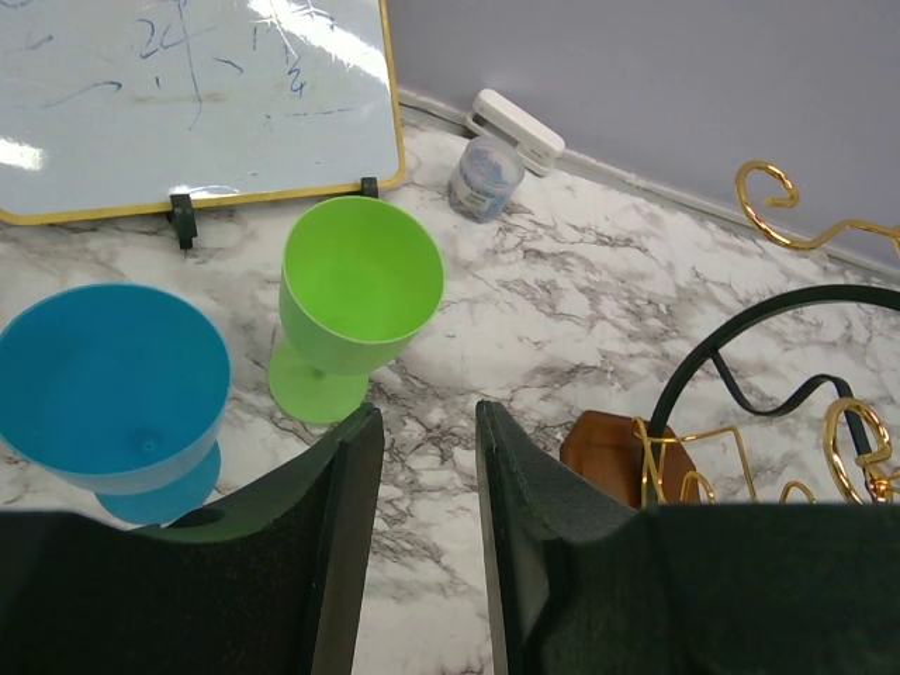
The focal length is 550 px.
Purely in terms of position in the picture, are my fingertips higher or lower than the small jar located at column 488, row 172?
The fingertips are lower in the picture.

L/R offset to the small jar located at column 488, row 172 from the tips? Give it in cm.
Laterally, the small jar located at column 488, row 172 lies away from the gripper tips by 4.0 centimeters right.

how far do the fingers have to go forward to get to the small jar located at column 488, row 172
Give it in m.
The approach depth from the fingertips to the small jar located at column 488, row 172 is about 0.352 meters.

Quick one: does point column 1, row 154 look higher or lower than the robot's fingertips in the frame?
Point column 1, row 154 is higher in the frame.

